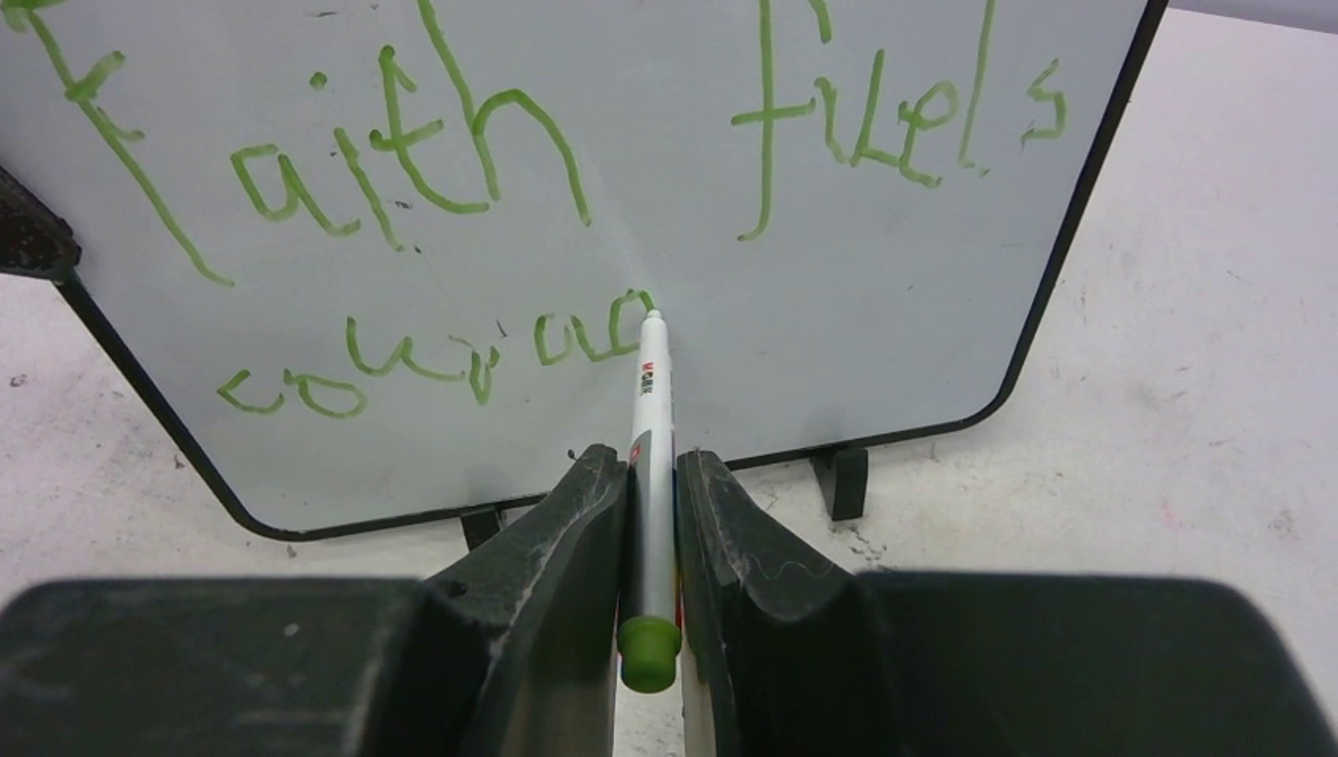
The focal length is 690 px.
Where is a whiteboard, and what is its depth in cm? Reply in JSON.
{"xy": [392, 193], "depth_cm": 17.8}
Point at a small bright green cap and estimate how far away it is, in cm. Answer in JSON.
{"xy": [647, 634], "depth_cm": 9.3}
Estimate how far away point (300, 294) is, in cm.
19.2
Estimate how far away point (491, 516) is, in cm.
25.6
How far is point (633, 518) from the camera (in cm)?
11.9
